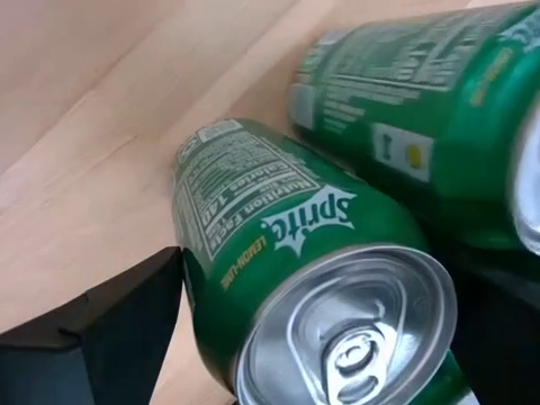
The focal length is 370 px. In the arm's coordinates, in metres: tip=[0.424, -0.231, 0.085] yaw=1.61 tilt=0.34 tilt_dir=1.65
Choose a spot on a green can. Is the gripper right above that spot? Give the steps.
Green can: at (298, 280)
Going straight down, the gripper lands at: (299, 265)
Gap right in the picture: about -0.014 m
Gap up in the picture: about 0.015 m (measured in the arm's xy plane; from this camera angle, the point appears below the landing spot)
Picture right, in the arm's axes = (cos(yaw), sin(yaw)) = (cos(1.61), sin(1.61)) = (-0.039, 0.999)
Picture up, in the arm's axes = (-sin(yaw), cos(yaw)) = (-0.999, -0.039)
Move = gap right * picture right + gap up * picture up = -0.014 * (-0.039, 0.999) + 0.015 * (-0.999, -0.039) = (-0.014, -0.015) m
New position = tip + move = (0.424, -0.231) + (-0.014, -0.015) = (0.410, -0.246) m
Length of the move = sqrt((-0.014)^2 + (-0.015)^2) = 0.021 m
Lined up (within 0.02 m)? 0.021 >= 0.02, so no
